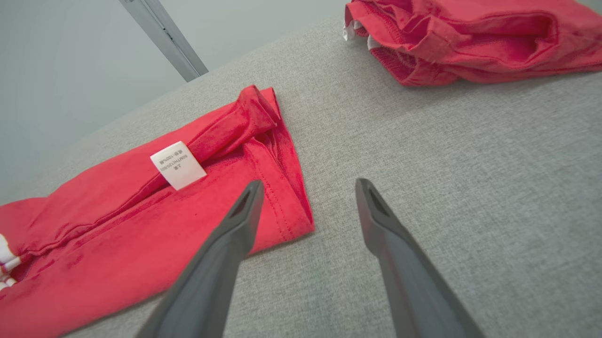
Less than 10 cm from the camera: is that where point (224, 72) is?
No.
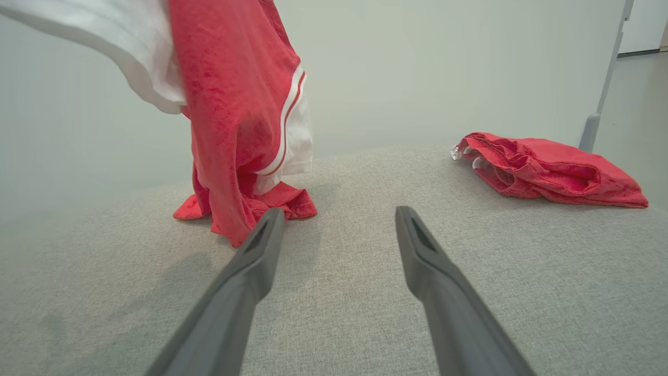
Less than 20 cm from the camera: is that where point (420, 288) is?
Yes.
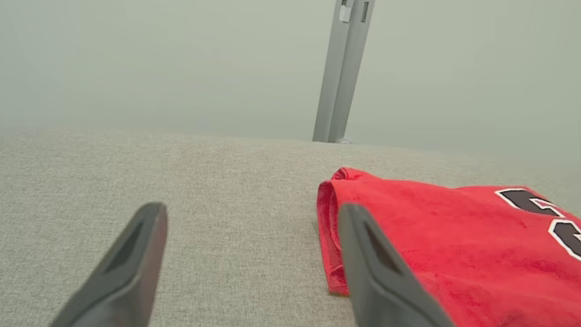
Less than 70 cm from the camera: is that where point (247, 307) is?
Yes.
